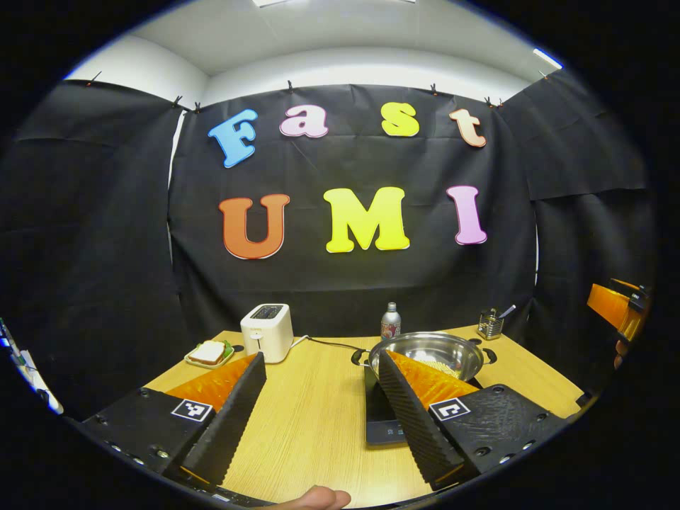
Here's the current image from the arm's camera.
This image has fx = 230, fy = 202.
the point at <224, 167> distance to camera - 87.5 cm.
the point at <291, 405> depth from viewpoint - 38.6 cm.
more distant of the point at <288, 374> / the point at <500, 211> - The point at <500, 211>.
